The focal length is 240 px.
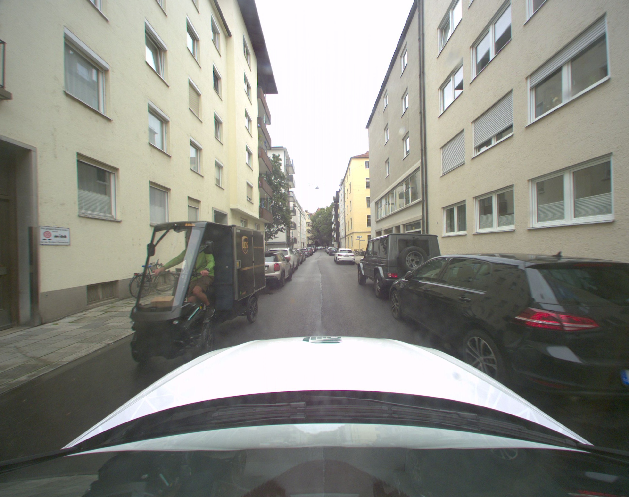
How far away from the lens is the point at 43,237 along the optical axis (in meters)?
4.99

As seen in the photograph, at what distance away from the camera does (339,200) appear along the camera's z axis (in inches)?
2590

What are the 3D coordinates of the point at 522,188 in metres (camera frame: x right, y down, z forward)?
(5.74, -1.63, 6.62)

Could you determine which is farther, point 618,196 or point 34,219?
point 34,219

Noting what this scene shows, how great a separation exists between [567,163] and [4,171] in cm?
1198

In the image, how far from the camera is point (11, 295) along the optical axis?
4715 mm

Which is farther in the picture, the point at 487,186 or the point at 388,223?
the point at 388,223

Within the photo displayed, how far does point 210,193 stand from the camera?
505 inches

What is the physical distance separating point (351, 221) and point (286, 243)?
12.8 m

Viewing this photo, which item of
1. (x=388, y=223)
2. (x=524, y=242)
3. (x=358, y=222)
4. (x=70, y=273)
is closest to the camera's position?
(x=70, y=273)

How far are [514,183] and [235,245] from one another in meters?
7.85

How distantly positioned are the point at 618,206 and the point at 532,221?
1918mm

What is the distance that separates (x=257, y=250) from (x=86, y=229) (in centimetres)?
453

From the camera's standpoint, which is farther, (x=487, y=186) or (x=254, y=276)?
(x=487, y=186)

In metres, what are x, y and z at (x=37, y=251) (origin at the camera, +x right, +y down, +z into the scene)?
(-5.76, 0.08, 4.81)

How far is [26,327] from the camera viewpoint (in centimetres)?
479

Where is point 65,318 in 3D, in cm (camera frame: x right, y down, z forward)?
(-576, 160, 536)

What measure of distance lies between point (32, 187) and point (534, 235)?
11818 mm

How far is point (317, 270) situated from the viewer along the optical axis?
15465 mm

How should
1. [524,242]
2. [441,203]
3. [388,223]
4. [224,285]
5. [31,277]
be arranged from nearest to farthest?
[224,285]
[31,277]
[524,242]
[441,203]
[388,223]

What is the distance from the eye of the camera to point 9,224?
476cm

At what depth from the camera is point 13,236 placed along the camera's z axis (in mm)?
4799

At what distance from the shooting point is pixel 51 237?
5149 mm
